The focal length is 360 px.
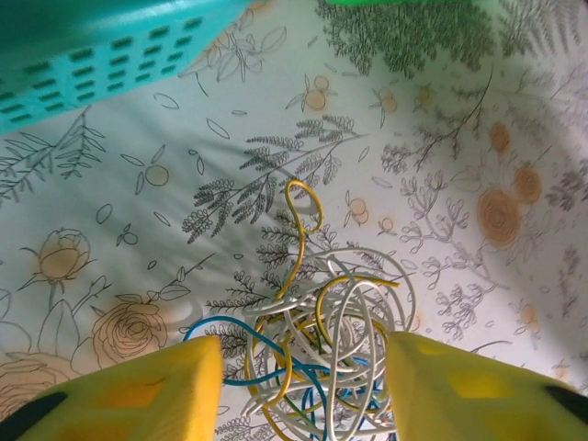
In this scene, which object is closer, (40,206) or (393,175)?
(40,206)

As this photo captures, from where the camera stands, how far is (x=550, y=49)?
0.922 feet

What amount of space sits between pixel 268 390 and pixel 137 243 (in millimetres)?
84

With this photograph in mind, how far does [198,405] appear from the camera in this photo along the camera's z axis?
0.076 meters

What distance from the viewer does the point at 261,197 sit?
0.168 metres

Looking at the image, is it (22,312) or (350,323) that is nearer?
(22,312)

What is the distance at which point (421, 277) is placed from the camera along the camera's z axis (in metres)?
0.199

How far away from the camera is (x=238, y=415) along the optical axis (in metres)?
0.151

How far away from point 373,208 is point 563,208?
0.168 m

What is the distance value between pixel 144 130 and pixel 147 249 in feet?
0.165

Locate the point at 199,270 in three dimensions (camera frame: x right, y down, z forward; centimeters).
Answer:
(-4.2, 2.1, 15.3)

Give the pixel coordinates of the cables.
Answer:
(330, 349)

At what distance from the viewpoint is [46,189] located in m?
0.134

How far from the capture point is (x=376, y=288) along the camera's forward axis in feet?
0.580

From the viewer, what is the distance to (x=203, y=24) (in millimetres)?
106

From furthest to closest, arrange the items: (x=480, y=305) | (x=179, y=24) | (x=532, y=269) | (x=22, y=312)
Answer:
(x=532, y=269) > (x=480, y=305) > (x=22, y=312) > (x=179, y=24)

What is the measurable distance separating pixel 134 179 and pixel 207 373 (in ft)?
0.313

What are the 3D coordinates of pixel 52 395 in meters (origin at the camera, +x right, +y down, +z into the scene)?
(-0.045, 0.032, 0.065)
